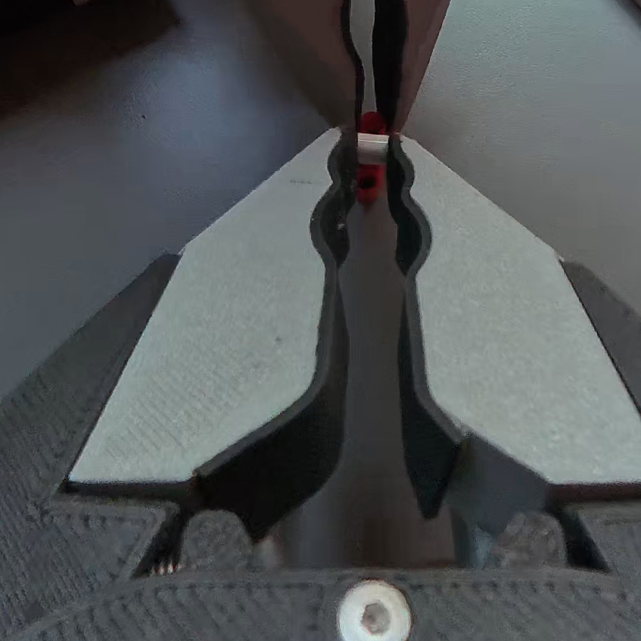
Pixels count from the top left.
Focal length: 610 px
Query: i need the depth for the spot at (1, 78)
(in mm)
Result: About 176 mm.
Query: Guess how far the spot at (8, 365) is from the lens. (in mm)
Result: About 167 mm from the camera.
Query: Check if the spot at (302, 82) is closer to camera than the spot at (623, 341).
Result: No.
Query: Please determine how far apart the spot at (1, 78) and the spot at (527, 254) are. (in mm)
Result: I get 162 mm.
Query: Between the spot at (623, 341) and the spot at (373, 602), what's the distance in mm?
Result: My estimate is 47 mm.
